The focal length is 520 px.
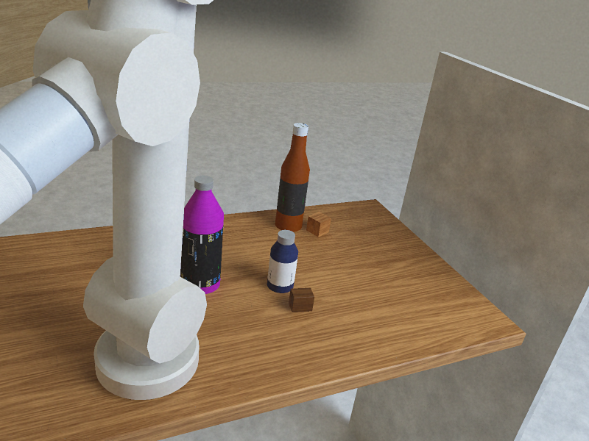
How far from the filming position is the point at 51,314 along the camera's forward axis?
0.821 meters

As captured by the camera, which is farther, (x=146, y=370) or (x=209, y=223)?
(x=209, y=223)

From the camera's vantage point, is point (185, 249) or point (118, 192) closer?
point (118, 192)

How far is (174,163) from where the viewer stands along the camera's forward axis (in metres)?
0.587

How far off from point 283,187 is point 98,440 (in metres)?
0.600

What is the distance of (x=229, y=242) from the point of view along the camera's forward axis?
1.064m

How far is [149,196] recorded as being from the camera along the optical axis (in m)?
0.590

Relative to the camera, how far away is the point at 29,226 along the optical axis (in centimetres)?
265.6

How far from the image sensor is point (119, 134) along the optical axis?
19.84 inches

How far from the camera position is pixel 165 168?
0.583 metres

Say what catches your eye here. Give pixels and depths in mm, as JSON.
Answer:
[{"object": "bottle", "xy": [202, 237], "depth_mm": 850}, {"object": "cube", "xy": [318, 224], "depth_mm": 1111}]

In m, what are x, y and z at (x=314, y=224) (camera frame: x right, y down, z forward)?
(0.043, 0.009, 1.118)

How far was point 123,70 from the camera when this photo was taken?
0.456 meters

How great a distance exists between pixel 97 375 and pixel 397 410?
1033 mm

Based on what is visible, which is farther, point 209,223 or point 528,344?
point 528,344

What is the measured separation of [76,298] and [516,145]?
0.851 m

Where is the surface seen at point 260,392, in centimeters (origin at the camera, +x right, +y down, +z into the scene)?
(-4.8, 24.2, 73.4)

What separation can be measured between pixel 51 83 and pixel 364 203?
919mm
